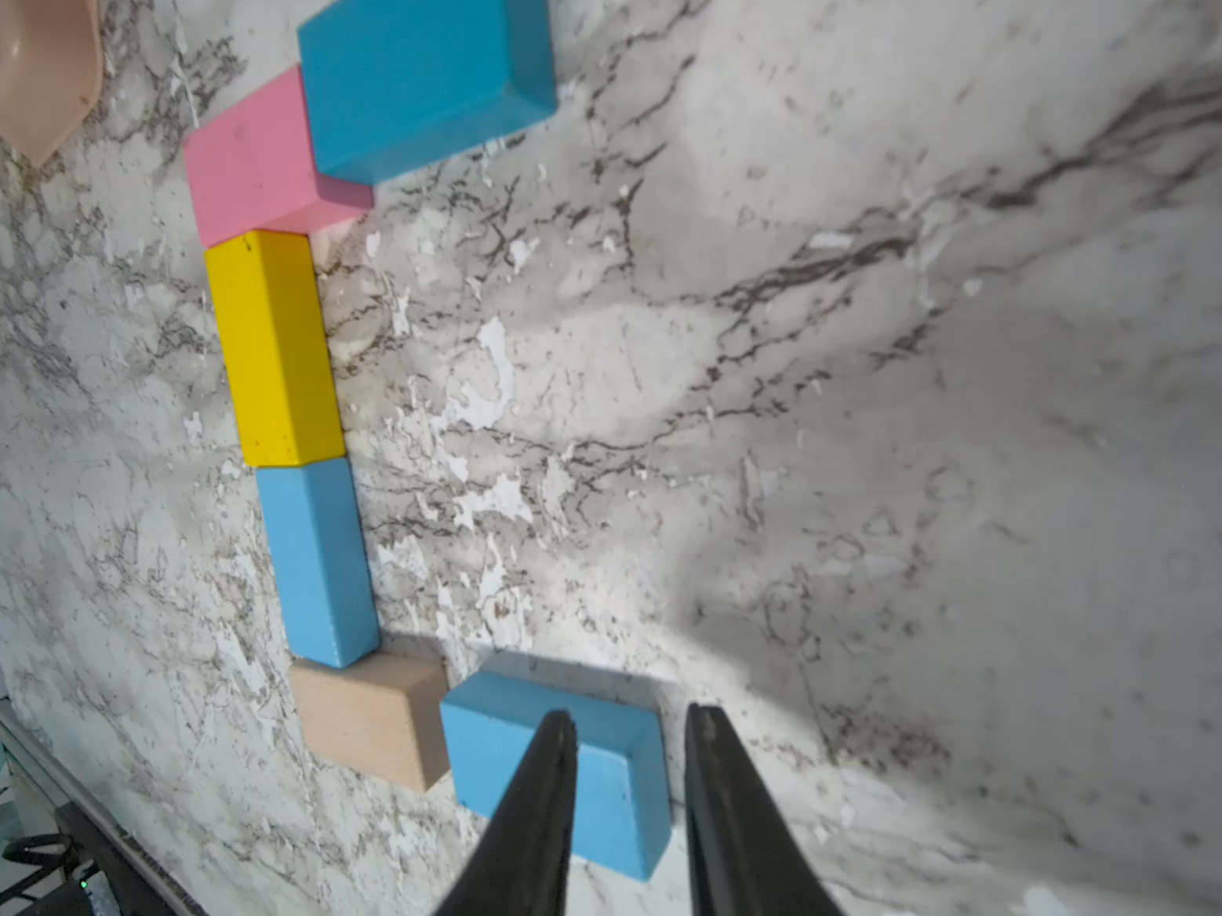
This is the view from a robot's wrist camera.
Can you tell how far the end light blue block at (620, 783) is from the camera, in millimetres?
Maybe 112 mm.
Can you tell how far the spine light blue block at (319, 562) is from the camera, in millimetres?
Maybe 152 mm.
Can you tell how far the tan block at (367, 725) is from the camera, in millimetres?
Maybe 153 mm.
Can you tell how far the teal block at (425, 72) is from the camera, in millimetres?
Maybe 103 mm.
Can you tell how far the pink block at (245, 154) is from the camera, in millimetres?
Maybe 136 mm.
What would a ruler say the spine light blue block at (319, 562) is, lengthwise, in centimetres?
Probably 5.7 cm.
